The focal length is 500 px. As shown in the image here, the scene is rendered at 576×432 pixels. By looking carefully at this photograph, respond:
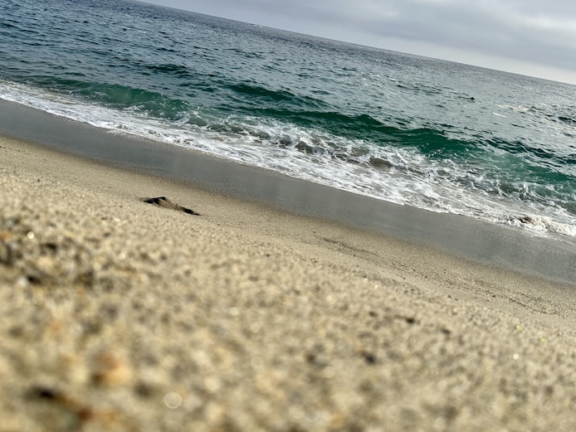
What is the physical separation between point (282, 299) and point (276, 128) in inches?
386

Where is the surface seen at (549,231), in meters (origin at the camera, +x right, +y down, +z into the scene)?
(4.17, 0.25, 8.01)

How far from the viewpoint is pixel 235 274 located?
2570mm

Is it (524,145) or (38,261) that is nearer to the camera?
(38,261)

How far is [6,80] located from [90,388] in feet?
42.1

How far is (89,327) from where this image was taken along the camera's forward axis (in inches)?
65.9

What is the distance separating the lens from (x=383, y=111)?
16.6 metres

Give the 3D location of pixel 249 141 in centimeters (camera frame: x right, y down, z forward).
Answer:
(-80, -155, 1029)

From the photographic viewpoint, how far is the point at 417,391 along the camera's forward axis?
1.81m

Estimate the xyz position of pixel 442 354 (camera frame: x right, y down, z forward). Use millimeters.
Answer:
(680, 610, 2188)

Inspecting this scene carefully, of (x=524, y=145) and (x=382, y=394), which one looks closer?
(x=382, y=394)

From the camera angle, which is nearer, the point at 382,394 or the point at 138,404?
the point at 138,404

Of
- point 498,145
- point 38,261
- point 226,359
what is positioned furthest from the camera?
point 498,145

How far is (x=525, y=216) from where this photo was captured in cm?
844

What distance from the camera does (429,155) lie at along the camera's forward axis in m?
12.0

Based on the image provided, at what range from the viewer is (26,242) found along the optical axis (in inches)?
87.4

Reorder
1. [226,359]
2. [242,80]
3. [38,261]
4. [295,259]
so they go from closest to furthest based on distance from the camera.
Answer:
[226,359], [38,261], [295,259], [242,80]

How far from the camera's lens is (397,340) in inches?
87.3

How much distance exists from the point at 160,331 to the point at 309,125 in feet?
38.2

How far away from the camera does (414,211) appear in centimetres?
740

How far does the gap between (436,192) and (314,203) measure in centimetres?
316

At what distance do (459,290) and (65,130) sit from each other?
22.1 feet

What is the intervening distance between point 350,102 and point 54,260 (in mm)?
16152
